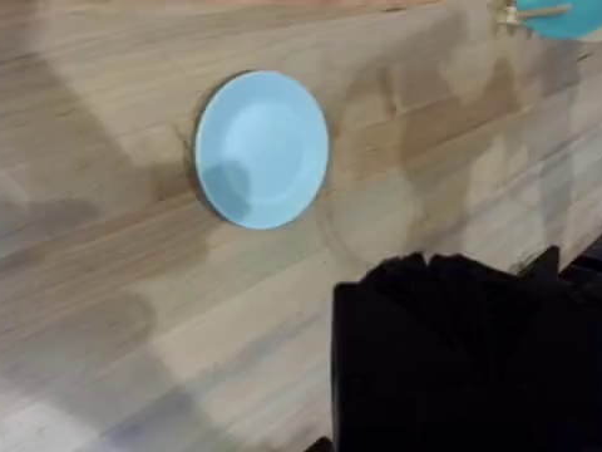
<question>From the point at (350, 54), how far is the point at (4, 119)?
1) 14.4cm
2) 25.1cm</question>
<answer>2</answer>
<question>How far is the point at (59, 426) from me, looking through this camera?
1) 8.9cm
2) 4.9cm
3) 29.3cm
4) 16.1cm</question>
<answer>3</answer>
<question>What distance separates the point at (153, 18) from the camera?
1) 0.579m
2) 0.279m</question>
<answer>2</answer>
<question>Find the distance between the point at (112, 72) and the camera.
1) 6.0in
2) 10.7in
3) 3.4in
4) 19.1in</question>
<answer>2</answer>
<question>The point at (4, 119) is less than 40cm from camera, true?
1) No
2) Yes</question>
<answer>2</answer>
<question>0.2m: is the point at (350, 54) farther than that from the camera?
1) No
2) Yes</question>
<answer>2</answer>
